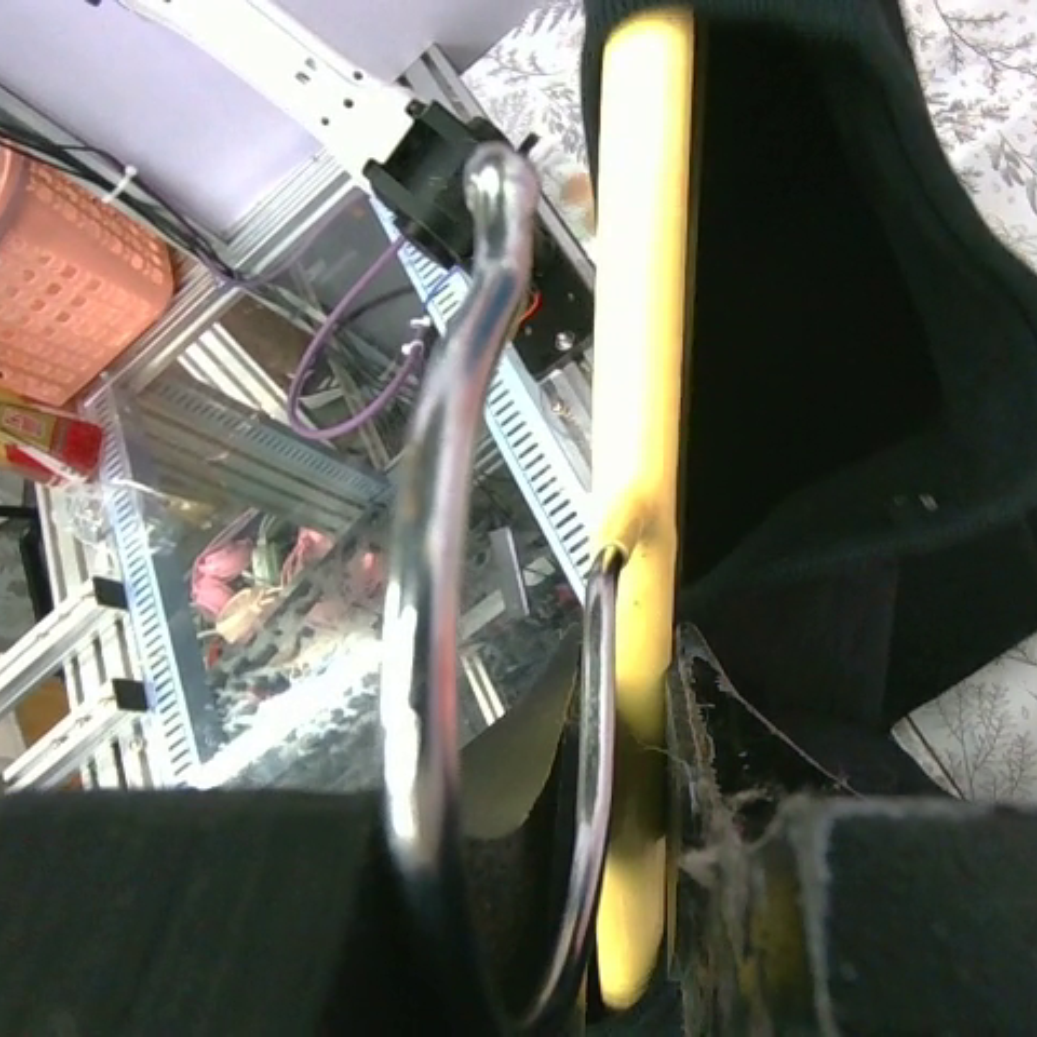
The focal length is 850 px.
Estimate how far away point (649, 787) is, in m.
0.114
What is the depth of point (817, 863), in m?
0.037
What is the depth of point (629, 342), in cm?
11.0
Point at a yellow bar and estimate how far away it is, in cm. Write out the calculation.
Position in the image: (644, 87)
Edges: (594, 508), (674, 510)
Size in pixels = √((674 − 594)² + (510 − 508)²) = 80 px
Actual size ≈ 1.1 cm
Depth = focal length × actual size ÷ size in pixels = 850 × 1.1 ÷ 80 = 11.7 cm
